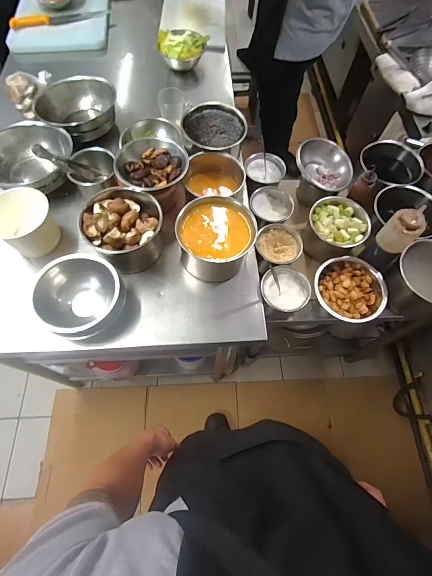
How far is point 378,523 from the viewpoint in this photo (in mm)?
250

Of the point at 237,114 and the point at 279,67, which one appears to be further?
the point at 279,67

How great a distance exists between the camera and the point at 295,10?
3.393 ft

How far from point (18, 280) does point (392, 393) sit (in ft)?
5.058

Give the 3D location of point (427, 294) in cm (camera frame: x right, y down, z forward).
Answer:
(54.8, 1.7, 78.3)

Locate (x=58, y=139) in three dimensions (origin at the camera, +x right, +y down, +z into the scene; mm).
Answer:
(-414, -391, 794)

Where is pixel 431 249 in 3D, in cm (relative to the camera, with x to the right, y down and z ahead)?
(55.0, -9.9, 77.0)

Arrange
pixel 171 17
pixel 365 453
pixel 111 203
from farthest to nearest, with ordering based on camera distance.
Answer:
pixel 365 453
pixel 171 17
pixel 111 203

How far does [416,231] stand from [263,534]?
67.6cm

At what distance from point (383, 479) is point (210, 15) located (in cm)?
201.6

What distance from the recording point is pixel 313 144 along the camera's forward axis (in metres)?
0.844

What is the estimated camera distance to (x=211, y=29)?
1.142m

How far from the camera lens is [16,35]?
1.081 metres

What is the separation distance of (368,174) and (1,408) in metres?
1.719

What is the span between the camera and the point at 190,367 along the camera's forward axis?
1.287m

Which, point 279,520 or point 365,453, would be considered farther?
point 365,453

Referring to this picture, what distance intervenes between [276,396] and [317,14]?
1.518 metres

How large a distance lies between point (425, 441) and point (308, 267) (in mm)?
1015

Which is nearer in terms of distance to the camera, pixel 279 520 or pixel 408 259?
pixel 279 520

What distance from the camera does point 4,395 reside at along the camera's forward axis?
4.534ft

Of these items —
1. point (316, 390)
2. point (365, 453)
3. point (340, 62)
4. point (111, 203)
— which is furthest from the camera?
point (340, 62)

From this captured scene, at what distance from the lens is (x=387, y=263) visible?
0.808 metres

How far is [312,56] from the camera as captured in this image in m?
1.139
